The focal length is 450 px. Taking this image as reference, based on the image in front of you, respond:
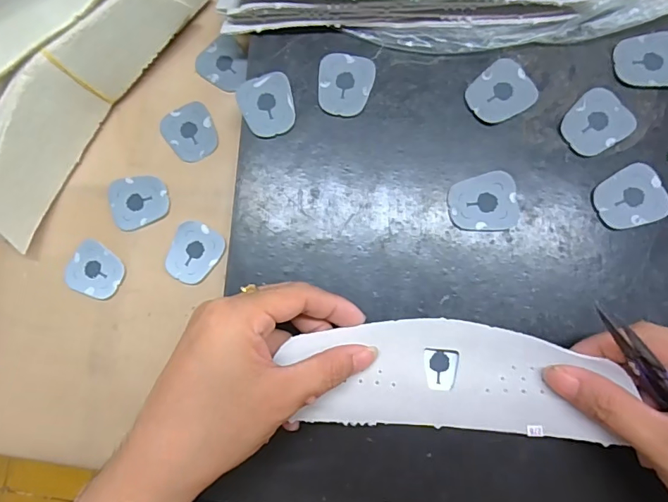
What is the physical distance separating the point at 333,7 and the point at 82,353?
0.868 feet

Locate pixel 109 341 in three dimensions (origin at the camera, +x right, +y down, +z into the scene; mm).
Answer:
(-144, 58, 290)

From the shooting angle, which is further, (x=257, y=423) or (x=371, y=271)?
(x=371, y=271)

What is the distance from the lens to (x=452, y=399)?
24.5 centimetres

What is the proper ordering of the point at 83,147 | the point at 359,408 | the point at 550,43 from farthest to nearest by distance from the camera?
the point at 83,147 > the point at 550,43 > the point at 359,408

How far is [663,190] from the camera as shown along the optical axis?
0.256 metres

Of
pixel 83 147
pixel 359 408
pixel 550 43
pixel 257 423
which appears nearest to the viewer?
pixel 257 423

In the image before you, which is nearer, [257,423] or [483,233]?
[257,423]

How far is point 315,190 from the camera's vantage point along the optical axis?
0.272 metres

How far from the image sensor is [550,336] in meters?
0.253

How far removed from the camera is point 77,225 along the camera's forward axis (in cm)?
30.1

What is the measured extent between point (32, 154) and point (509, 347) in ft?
0.991

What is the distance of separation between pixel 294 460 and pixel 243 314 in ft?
0.328

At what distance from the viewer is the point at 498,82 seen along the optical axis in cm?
27.1

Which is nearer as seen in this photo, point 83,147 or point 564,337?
point 564,337

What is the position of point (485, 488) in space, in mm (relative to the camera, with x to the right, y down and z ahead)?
(82, 129, 245)

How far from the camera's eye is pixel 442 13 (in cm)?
26.7

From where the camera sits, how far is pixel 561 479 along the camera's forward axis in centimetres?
24.5

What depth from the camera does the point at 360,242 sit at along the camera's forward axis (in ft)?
0.875

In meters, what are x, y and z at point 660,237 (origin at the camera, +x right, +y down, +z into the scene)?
(0.182, -0.007, 0.252)

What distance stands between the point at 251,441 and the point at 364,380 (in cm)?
7.2

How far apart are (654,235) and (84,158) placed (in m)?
0.356

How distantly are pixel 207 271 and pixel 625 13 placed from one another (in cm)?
29.2
